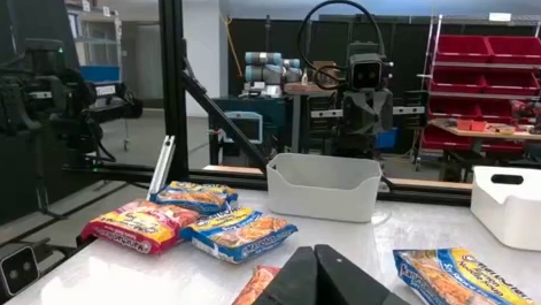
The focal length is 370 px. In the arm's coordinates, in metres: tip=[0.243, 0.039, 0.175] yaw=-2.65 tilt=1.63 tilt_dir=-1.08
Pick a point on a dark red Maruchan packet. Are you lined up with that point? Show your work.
Dark red Maruchan packet: at (144, 223)
Where the gripper would land, going straight down: below the picture
Offset right in the picture ~ -0.185 m
Offset up in the picture ~ 0.371 m
Picture right, in the arm's axes = (cos(yaw), sin(yaw)) = (cos(-2.65), sin(-2.65)) = (-0.882, -0.472)
Picture up, in the arm's axes = (-sin(yaw), cos(yaw)) = (0.472, -0.882)
Move = offset right * picture right + offset up * picture up = -0.185 * (-0.882, -0.472) + 0.371 * (0.472, -0.882) = (0.338, -0.240) m
Goal = tip + move = (0.243, 0.039) + (0.338, -0.240) = (0.581, -0.201) m
Length of the move = sqrt(0.338**2 + (-0.240)**2) = 0.415 m
Lined up (within 0.02 m)? 0.415 >= 0.02, so no
